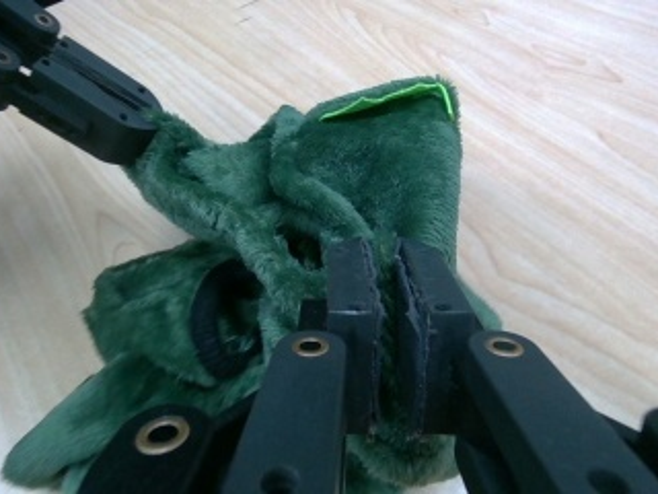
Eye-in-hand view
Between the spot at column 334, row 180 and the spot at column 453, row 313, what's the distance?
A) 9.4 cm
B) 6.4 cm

B)

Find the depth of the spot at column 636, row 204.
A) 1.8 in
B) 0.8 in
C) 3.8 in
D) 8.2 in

D)

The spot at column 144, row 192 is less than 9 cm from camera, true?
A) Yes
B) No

B)

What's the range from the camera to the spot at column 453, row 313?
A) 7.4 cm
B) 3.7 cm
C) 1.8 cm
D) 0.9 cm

A)

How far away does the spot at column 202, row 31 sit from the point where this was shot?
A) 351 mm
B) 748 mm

A)

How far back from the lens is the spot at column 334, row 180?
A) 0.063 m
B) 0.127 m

B)

